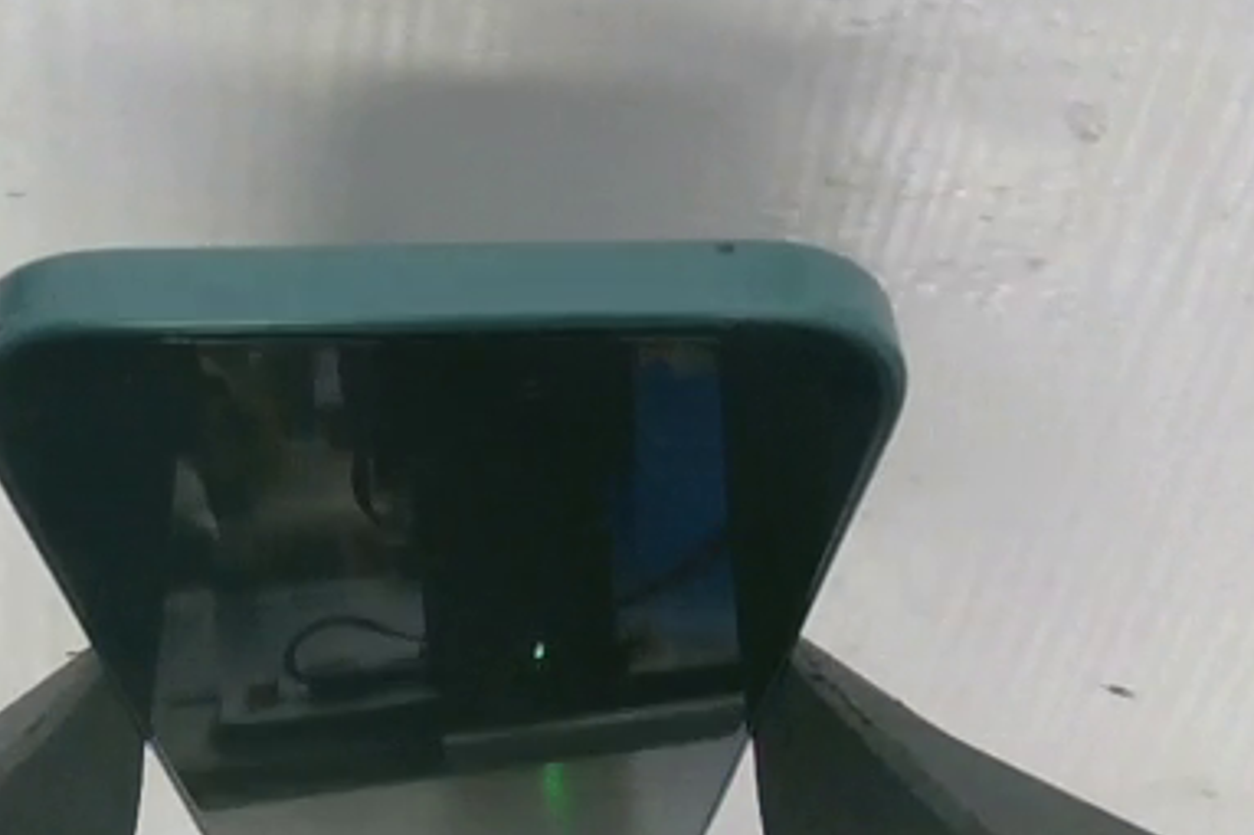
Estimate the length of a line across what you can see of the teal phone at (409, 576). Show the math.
Actual size ≈ 6.8 cm
Edge pixels: (60, 582), (822, 569)
Size in the image = √((822 - 60)² + (582 - 569)²) = 762 px
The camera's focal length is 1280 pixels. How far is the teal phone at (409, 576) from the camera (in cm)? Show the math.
Distance from the camera = focal length · actual size / size in the image = 1280 · 6.8 / 762 = 11.4 cm
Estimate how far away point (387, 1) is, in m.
0.162
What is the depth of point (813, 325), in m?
0.090
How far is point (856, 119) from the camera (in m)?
0.163
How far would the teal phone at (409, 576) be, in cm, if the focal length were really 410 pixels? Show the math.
Distance from the camera = focal length · actual size / size in the image = 410 · 6.8 / 762 = 3.7 cm
